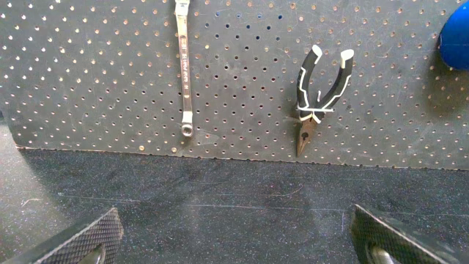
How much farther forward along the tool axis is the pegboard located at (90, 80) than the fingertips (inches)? about 9.7 inches
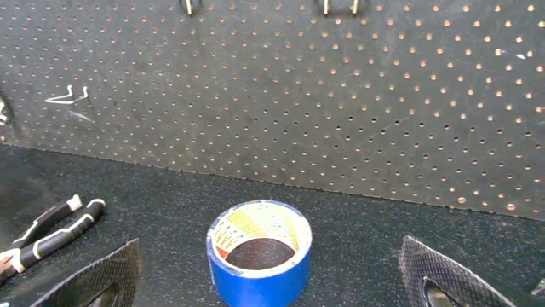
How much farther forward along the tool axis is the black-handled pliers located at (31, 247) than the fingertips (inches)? about 5.0 inches
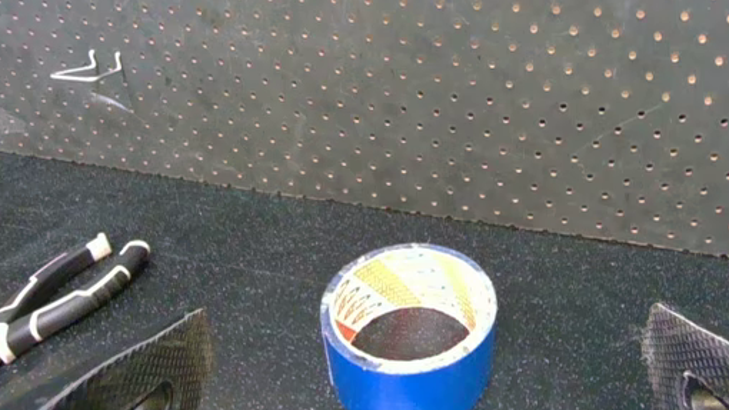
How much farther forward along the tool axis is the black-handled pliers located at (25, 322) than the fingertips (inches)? about 5.0 inches
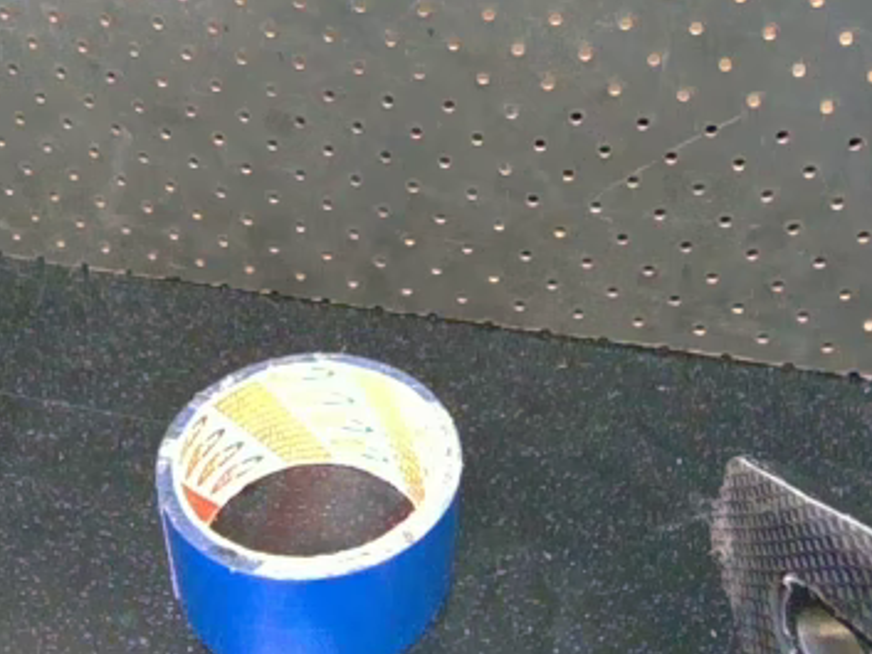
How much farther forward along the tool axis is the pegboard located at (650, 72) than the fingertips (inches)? about 9.1 inches
